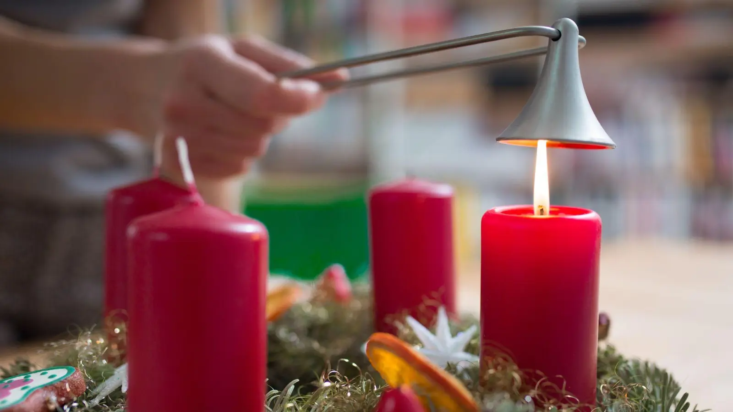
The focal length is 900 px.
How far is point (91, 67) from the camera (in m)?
0.617
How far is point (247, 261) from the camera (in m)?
0.374
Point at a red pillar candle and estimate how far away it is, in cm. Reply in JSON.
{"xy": [117, 241], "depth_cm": 48.4}
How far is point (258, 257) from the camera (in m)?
0.379
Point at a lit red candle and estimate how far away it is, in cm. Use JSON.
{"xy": [542, 288], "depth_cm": 38.7}
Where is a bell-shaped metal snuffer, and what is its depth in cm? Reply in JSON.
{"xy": [544, 103], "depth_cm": 37.1}
